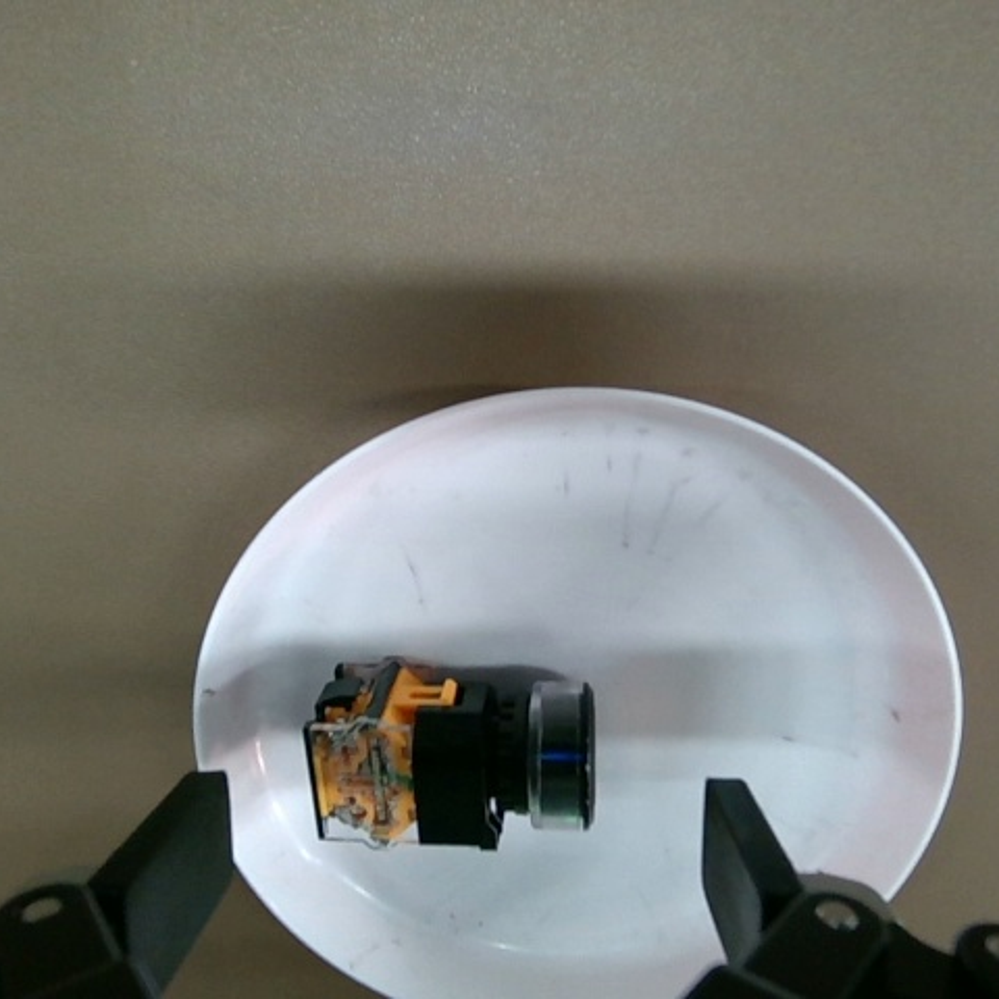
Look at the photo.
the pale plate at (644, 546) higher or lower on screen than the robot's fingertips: higher
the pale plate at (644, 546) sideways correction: right 4.0 cm
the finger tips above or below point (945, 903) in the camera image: above
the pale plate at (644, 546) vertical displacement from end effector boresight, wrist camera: up 4.5 cm
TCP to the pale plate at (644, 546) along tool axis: 3.8 cm
